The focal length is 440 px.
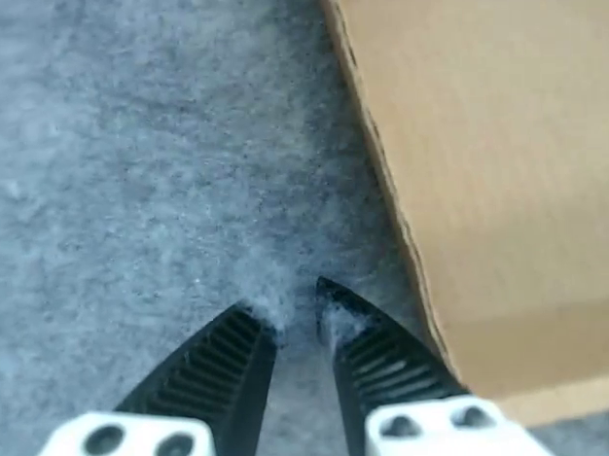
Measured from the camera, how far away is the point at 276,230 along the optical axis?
0.132m

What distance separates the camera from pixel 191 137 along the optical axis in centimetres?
13.5

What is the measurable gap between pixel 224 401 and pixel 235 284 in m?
0.047

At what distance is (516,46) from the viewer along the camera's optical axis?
12.7 centimetres

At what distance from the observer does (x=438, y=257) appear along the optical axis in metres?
0.127

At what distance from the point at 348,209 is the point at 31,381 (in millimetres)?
111

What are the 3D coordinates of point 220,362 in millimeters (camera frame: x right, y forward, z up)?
(-18, 97, -29)

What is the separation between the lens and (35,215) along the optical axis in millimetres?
137

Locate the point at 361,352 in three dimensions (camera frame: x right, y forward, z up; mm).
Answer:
(13, 99, -28)

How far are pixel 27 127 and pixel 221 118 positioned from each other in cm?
6.2

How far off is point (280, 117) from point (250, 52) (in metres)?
0.022

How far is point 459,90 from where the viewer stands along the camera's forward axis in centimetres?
12.9

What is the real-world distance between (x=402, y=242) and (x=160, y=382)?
69 millimetres

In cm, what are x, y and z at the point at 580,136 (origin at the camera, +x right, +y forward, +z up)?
(8.1, 12.9, 2.7)

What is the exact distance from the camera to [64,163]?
137mm

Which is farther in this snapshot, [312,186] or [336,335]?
[312,186]

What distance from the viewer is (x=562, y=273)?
0.126 metres

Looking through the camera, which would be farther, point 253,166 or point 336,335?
point 253,166

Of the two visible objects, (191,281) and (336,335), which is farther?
(191,281)

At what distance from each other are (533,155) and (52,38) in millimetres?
152

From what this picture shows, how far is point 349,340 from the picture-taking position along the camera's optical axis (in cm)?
10.4
